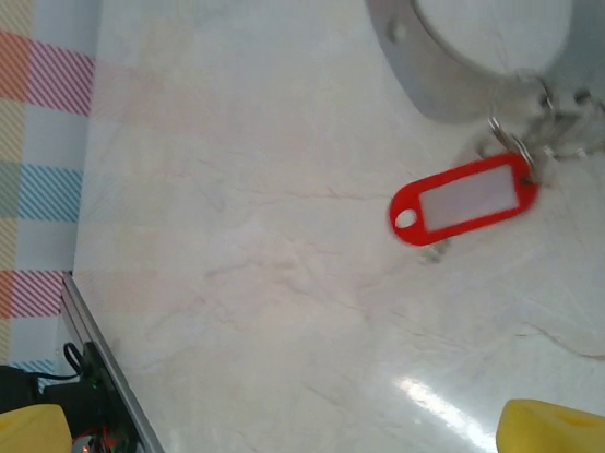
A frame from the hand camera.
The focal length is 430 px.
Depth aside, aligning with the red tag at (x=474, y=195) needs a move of 2.8 inches to the right and 1.0 inches up.
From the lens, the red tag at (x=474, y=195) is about 6.1 inches away.
